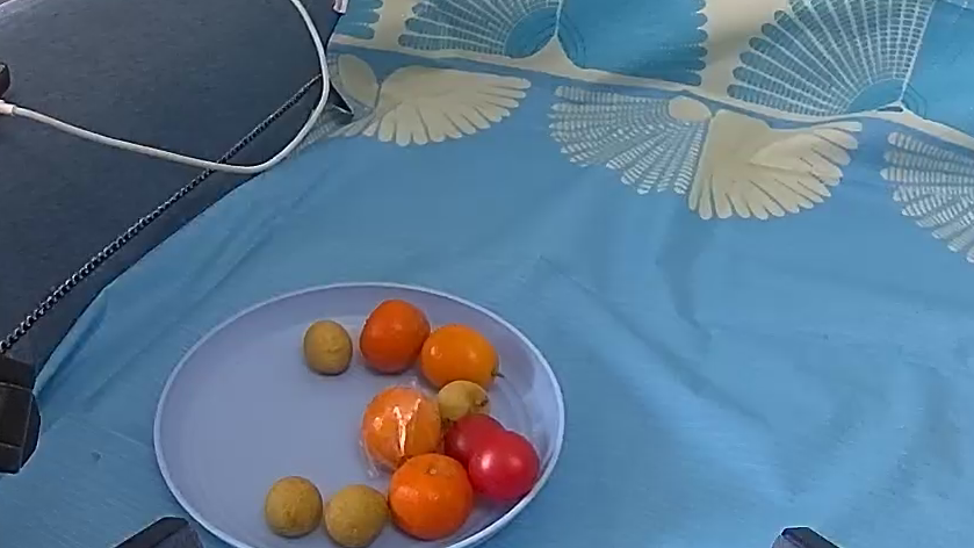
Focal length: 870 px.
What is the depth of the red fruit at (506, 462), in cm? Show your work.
Physical size ~ 3.0 cm
Opposite edges: (477, 492), (528, 441)
Apparent size = sqrt((528 - 477)**2 + (492 - 441)**2) = 72 px
Depth = focal length * physical size / apparent size = 870 * 3.0 / 72 = 36.2 cm
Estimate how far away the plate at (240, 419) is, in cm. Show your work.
Physical size ~ 19.0 cm
Opposite edges: (154, 430), (563, 430)
Apparent size = 563 - 154 = 409 px
Depth = focal length * physical size / apparent size = 870 * 19.0 / 409 = 40.4 cm
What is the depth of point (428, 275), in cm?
51.1
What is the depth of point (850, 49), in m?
0.61
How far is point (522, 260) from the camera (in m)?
0.52
